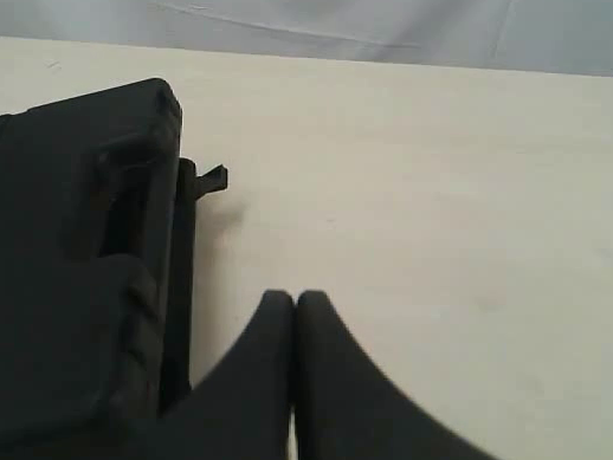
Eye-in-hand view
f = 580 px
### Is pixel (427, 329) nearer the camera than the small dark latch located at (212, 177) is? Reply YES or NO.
YES

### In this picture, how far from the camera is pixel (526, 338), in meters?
0.349 meters

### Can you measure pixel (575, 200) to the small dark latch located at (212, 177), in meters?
0.277 meters

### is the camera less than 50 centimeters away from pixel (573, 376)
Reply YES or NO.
YES

